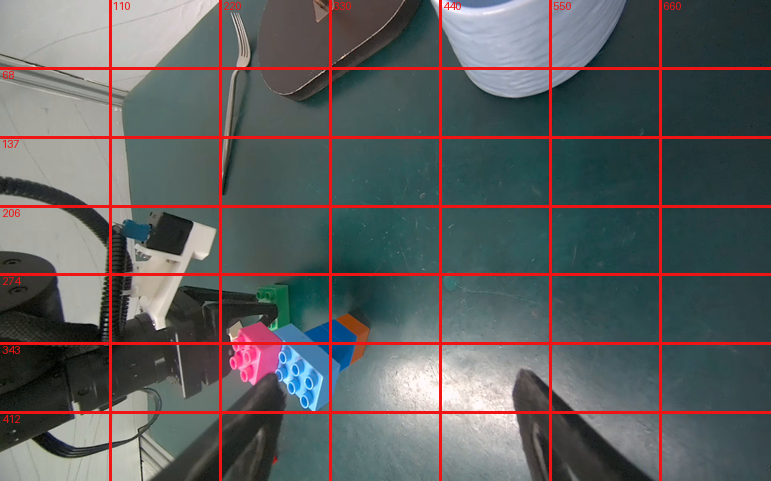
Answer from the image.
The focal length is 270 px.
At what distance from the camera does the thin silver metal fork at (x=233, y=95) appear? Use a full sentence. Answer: The camera's distance to the thin silver metal fork at (x=233, y=95) comes out to 392 millimeters.
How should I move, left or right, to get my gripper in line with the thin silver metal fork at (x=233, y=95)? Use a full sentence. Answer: To grasp the thin silver metal fork at (x=233, y=95), the jaws have to slide left.
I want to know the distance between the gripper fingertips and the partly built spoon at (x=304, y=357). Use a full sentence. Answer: The separation between the fingertips and the partly built spoon at (x=304, y=357) measures 142 millimeters.
